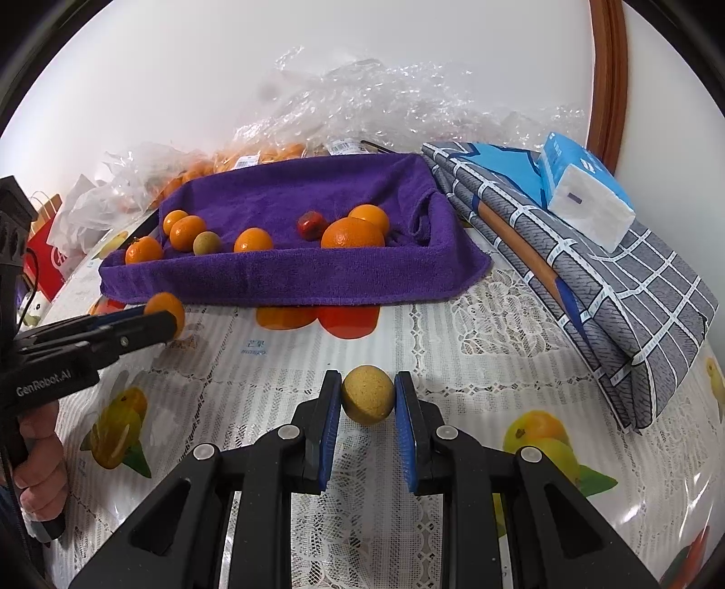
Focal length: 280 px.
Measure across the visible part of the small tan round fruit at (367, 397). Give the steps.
True size ≈ 2.6 cm
Opposite edges: (367, 365), (367, 426)
Size in pixels = 426 - 365 = 61 px
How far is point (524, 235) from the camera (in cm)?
16.7
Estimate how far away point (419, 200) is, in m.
0.206
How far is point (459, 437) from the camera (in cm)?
7.5
